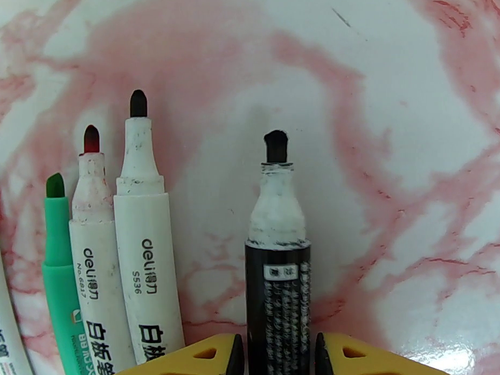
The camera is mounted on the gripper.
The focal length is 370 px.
Which horizontal and vertical shift centers the end effector on the uncapped black pen at pixel <277, 289> (mm)?
right 5 millimeters / up 24 millimeters
Distance of the uncapped black pen at pixel <277, 289> from the lens (mm)?
76 millimeters
